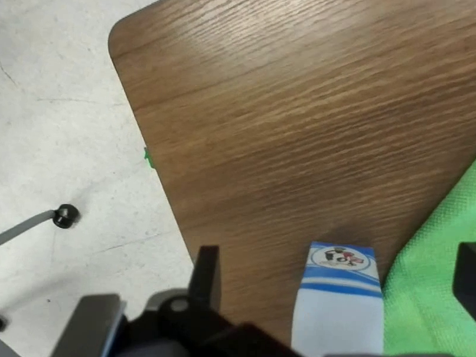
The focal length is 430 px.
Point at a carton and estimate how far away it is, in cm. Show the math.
Position in the image: (339, 312)
Edge pixels: (295, 300), (382, 300)
Size in the image = 382 − 295 = 87 px
Actual size ≈ 3.7 cm
Depth = focal length × actual size ÷ size in the image = 430 × 3.7 ÷ 87 = 18.3 cm
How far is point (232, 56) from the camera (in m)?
0.253
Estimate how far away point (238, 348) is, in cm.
8.9
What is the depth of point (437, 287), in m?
0.246
